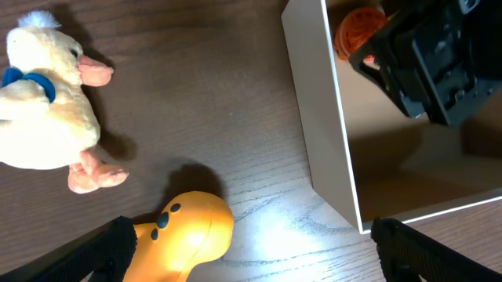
Question: If the picture were mirrored top-to-bottom, would the yellow toy at (183, 241) then sit nearer the bottom edge than the plush duck at (49, 126)?
Answer: no

Question: Compared with the yellow toy at (183, 241), which side edge of the frame is the plush duck at (49, 126) farther from, right or left?
Answer: right

Question: From the camera's view, which side of the yellow toy at (183, 241) should you push, right or left, to slide it away from the plush duck at (49, 126)?
Answer: left

